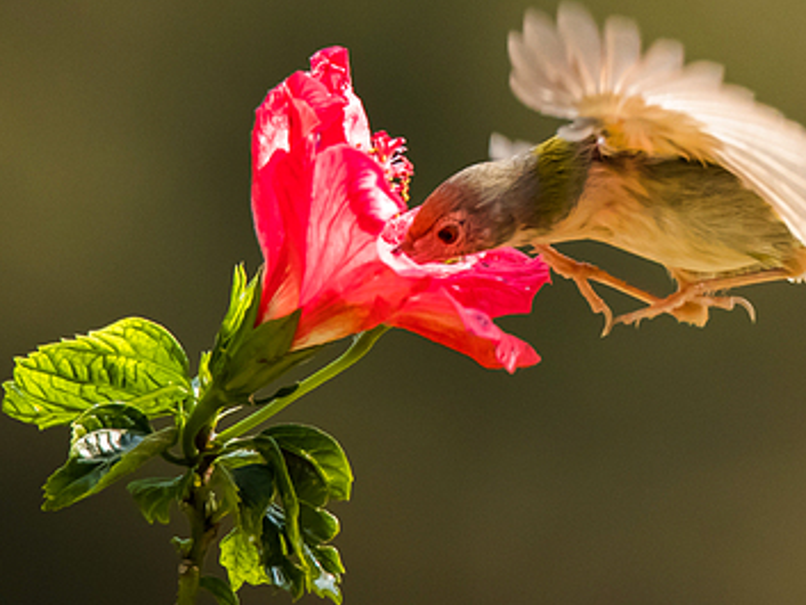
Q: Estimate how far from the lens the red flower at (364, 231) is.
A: 18.4 cm.
